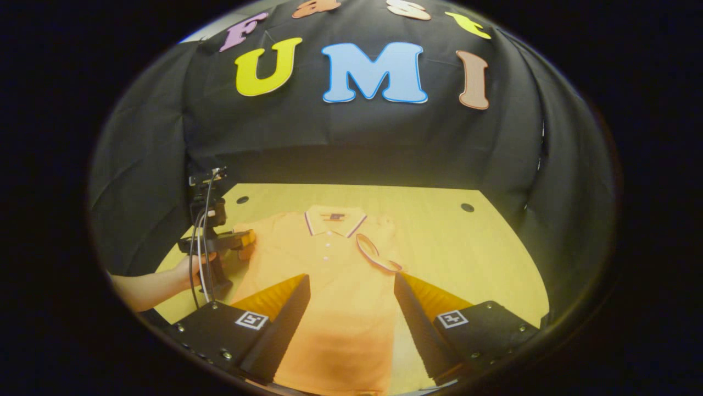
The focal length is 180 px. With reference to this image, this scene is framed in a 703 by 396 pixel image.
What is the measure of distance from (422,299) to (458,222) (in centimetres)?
46.0

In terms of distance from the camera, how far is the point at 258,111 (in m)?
0.515

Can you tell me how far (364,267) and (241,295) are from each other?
27.3cm

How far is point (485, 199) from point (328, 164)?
25.44 inches

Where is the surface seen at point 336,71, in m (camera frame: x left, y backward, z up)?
(0.052, -0.431, 0.498)

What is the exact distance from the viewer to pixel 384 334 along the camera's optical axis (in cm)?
21.5

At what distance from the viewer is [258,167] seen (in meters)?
0.644

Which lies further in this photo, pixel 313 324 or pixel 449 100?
pixel 449 100

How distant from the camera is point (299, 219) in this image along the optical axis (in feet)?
1.553

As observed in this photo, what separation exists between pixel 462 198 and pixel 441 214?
6.66 inches

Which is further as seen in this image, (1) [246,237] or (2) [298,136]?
(2) [298,136]

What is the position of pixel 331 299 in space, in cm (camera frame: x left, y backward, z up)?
(3.9, -28.0, -20.4)

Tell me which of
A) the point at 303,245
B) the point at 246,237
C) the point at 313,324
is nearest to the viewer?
the point at 313,324

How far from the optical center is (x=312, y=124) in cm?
54.2

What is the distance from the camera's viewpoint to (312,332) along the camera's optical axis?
0.216 meters

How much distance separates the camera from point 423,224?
0.467 metres

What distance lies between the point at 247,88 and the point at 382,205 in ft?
2.395

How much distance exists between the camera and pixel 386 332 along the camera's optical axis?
0.218m

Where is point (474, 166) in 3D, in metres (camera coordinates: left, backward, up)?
(-0.498, -0.575, 0.165)

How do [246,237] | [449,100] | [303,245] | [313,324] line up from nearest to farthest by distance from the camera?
[313,324] → [246,237] → [303,245] → [449,100]

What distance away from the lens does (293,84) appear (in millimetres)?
460

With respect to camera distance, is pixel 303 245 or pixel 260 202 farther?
pixel 260 202

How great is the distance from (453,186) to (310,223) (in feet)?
1.891
